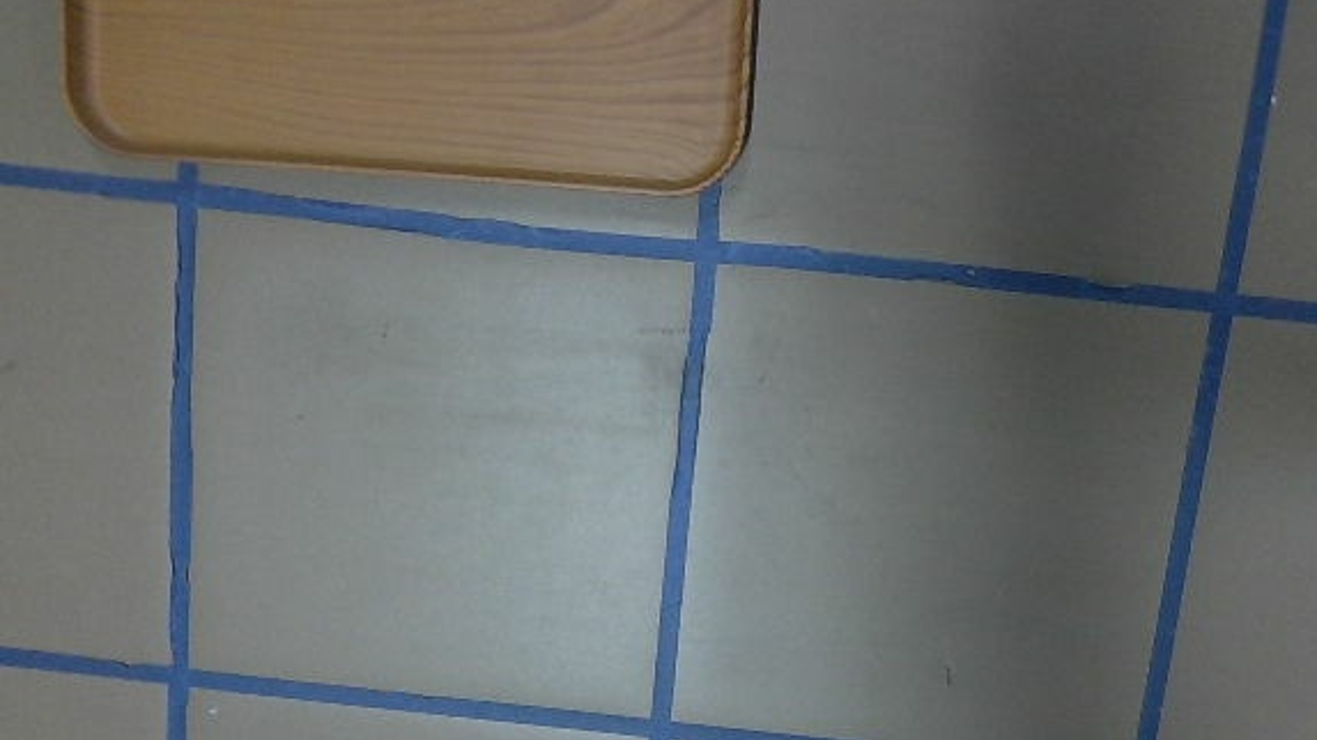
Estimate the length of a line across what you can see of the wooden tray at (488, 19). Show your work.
True size ≈ 30.9 cm
Edges: (67, 26), (752, 26)
Size in pixels = 752 − 67 = 685 px
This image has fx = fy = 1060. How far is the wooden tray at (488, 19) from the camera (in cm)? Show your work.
Distance from the camera = focal length × true size ÷ size in pixels = 1060 × 30.9 ÷ 685 = 47.8 cm
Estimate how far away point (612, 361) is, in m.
0.502
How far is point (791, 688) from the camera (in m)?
0.528
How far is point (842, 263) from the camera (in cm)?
49.3
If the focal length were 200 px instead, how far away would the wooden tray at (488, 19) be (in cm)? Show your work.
Distance from the camera = focal length × true size ÷ size in pixels = 200 × 30.9 ÷ 685 = 9.0 cm
